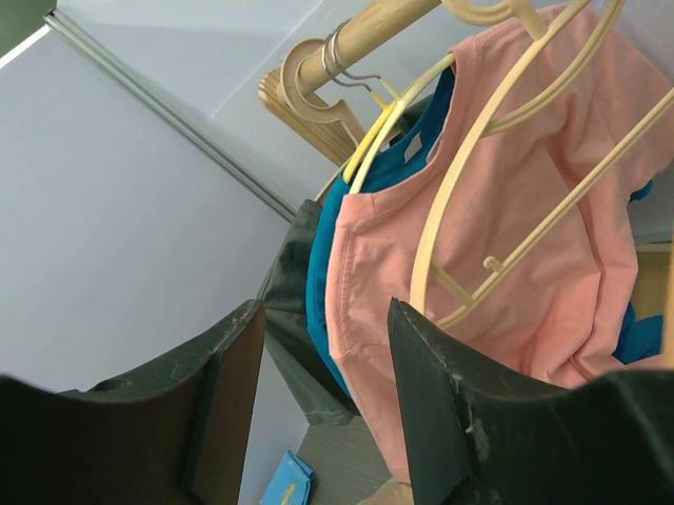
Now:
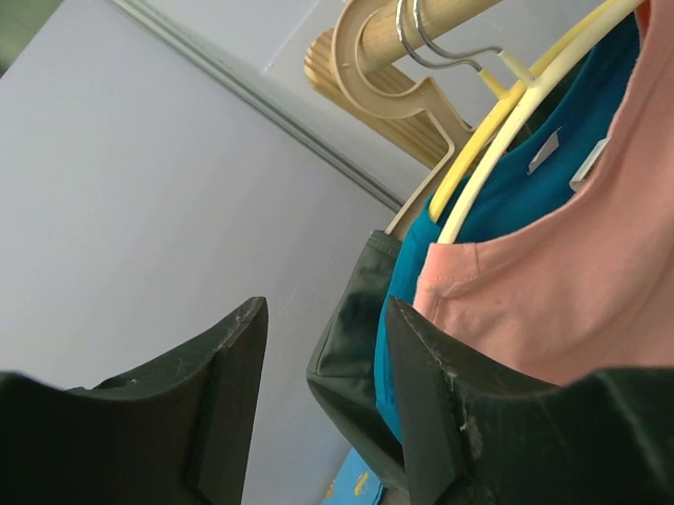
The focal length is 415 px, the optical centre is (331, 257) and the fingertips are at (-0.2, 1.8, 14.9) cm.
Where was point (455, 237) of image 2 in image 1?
[359, 189]
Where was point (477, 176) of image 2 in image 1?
[371, 152]
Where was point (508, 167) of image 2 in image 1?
[391, 155]
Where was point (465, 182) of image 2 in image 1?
[364, 157]
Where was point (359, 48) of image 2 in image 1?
[298, 77]
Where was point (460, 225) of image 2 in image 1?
[362, 182]
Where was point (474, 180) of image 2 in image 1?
[369, 155]
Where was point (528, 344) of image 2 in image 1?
[410, 269]
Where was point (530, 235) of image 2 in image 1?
[405, 188]
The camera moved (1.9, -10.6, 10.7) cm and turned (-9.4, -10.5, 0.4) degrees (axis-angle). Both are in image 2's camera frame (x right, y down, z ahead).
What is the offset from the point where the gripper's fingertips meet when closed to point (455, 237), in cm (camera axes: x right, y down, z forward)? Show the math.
Same point in image 1: (359, 189)
Lens distortion: small
Without the rotation = (359, 189) rotated by (9.4, 10.5, -0.4) degrees = (440, 113)
Shift in y = 113 − 237 = -124 px
Pixels from centre = 113 − 257 = -144 px
Depth = (focal length × move down − pixels from centre × move ahead) ÷ shift = (415 × (-10.6) − (-144) × 10.7) ÷ (-124) = (-4399 − (-1540.8)) ÷ (-124) = -2858.2 ÷ (-124) = 23.0 cm
Right of the camera = (x − centre x) × depth ÷ focal length = (455 − 331) × 23.0 ÷ 415 = 6.9 cm
Down from the camera = (y − centre y) × depth ÷ focal length = (237 − 257) × 23.0 ÷ 415 = -1.1 cm
Offset = (right, down, depth) − fingertips = (6.9, -1.1, 23.0) − (-0.2, 1.8, 14.9) = (7.1, -2.9, 8.1) cm
Would the fingertips close on that exact spot? no
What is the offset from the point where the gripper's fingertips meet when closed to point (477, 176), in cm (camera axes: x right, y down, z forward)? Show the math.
Same point in image 1: (371, 152)
Lens distortion: small
Without the rotation = (371, 152) rotated by (9.4, 10.5, -0.4) degrees = (454, 69)
Shift in y = 69 − 176 = -107 px
Pixels from centre = 69 − 257 = -188 px
Depth = (focal length × move down − pixels from centre × move ahead) ÷ shift = (415 × (-10.6) − (-188) × 10.7) ÷ (-107) = (-4399 − (-2011.6)) ÷ (-107) = -2387.4 ÷ (-107) = 22.3 cm
Right of the camera = (x − centre x) × depth ÷ focal length = (477 − 331) × 22.3 ÷ 415 = 7.8 cm
Down from the camera = (y − centre y) × depth ÷ focal length = (176 − 257) × 22.3 ÷ 415 = -4.4 cm
Offset = (right, down, depth) − fingertips = (7.8, -4.4, 22.3) − (-0.2, 1.8, 14.9) = (8.0, -6.2, 7.4) cm
Would the fingertips close on that exact spot? no
